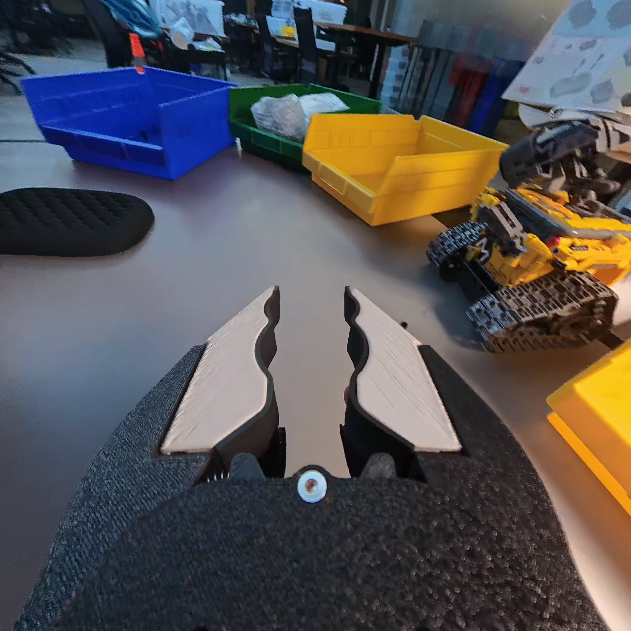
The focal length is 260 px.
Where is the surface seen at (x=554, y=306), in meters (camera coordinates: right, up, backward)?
(0.204, 0.008, -0.226)

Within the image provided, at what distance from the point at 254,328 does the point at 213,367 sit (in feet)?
0.075

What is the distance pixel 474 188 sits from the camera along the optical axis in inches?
18.72

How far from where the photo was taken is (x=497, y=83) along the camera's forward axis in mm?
3634

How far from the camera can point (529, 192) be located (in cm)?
25.2

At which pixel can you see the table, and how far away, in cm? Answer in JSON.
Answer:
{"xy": [205, 259], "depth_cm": 31.2}

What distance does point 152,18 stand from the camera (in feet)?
1.648

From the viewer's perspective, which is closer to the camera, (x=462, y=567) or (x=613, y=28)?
(x=462, y=567)

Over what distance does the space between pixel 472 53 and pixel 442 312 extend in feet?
17.480

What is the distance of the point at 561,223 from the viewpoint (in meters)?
0.212

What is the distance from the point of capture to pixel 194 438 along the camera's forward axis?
0.064m

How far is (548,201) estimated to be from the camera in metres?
0.241

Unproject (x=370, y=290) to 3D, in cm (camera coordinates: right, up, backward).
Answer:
(6.4, 3.0, -31.0)

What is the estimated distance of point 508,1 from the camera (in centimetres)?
314.2

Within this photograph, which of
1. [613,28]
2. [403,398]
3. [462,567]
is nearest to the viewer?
[462,567]

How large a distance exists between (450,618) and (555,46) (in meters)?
0.562

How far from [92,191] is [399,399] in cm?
45.8

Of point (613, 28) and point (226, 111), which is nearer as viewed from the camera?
point (613, 28)
